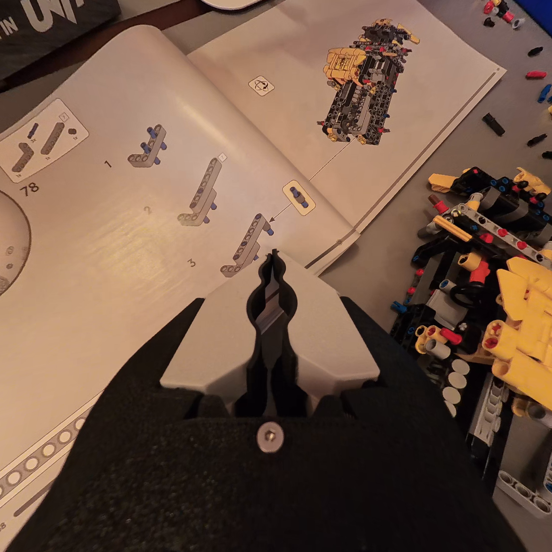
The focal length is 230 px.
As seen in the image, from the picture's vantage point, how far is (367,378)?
0.066 m

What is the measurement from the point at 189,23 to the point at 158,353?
0.264 metres

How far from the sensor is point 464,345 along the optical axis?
0.115 metres

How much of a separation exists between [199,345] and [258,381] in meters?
0.078

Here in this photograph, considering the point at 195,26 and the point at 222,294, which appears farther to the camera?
the point at 195,26

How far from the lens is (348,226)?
157mm

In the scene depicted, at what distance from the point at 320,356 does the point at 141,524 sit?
5.2 centimetres

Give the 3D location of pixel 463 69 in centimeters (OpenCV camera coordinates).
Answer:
(18.6, -20.5, 23.0)

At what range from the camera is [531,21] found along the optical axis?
0.885 feet

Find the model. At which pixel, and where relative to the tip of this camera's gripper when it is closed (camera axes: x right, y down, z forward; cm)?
(477, 283), offset (11.6, 1.9, -2.0)

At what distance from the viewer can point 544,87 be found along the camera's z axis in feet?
0.810

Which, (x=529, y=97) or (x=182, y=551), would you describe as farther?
(x=529, y=97)

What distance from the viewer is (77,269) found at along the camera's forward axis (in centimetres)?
13.7

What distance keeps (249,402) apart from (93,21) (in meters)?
0.286

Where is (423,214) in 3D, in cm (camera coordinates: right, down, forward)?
(12.0, -5.0, 18.8)

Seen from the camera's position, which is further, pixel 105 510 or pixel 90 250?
pixel 90 250

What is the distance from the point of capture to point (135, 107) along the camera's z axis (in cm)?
15.4

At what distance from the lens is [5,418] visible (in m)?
0.117
